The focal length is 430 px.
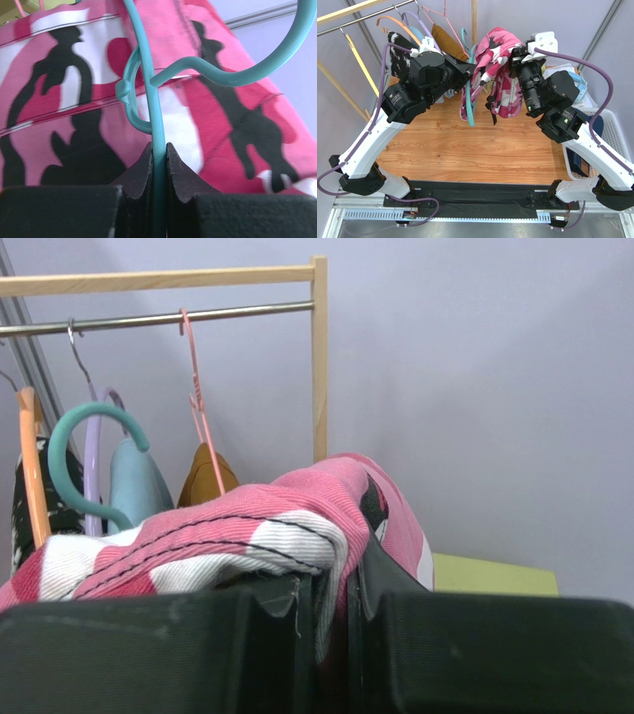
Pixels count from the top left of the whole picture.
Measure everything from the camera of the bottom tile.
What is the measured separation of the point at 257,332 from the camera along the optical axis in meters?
0.630

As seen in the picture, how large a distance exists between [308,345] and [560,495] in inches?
17.13

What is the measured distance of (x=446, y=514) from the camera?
0.700 m

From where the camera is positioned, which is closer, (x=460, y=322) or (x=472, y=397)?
(x=460, y=322)

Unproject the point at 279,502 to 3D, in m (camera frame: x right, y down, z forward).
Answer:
(-0.008, 0.006, 0.094)

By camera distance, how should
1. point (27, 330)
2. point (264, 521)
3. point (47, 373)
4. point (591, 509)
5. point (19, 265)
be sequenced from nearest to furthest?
1. point (264, 521)
2. point (27, 330)
3. point (591, 509)
4. point (19, 265)
5. point (47, 373)

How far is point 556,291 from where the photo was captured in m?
0.493

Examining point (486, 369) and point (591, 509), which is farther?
point (591, 509)

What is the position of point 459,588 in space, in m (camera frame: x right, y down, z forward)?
(0.201, 0.158, 0.587)

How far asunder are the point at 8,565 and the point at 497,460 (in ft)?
2.897

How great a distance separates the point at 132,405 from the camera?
2.473 ft

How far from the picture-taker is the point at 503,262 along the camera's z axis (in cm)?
49.6

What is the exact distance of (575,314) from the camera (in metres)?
0.498

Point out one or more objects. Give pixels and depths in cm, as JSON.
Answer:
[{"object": "clothes rack", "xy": [319, 357], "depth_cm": 47.9}]

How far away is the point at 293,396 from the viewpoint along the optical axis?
669mm

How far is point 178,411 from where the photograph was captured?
0.734m

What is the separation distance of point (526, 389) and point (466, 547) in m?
0.293

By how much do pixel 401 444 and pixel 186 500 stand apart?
32.8 cm
